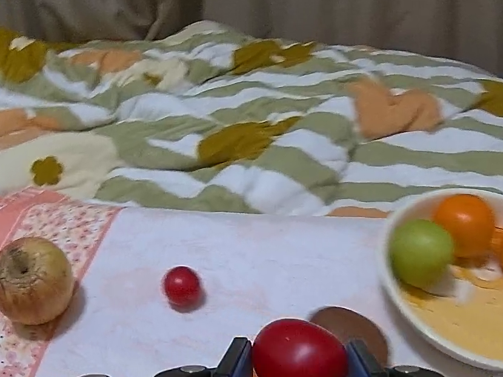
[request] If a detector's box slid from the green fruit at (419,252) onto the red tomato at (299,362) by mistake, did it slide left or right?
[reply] Left.
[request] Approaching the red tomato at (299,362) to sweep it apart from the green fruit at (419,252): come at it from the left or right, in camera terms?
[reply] Right.
